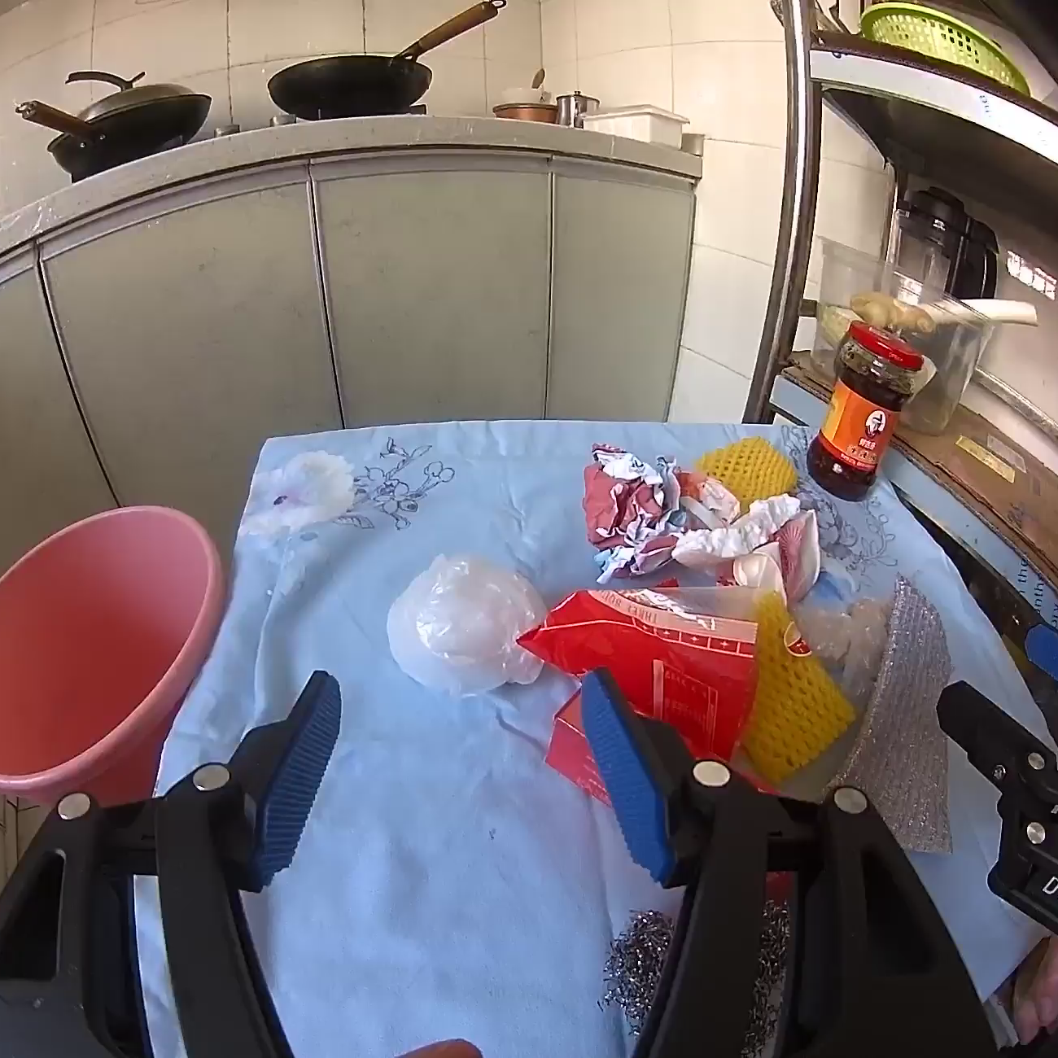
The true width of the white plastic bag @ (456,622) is 6 cm.
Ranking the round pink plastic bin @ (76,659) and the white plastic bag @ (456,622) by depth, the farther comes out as the round pink plastic bin.
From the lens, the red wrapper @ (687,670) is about 15 cm away.
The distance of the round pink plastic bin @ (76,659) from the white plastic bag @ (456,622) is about 35 cm.
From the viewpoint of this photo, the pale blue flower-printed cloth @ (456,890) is 15 cm away.
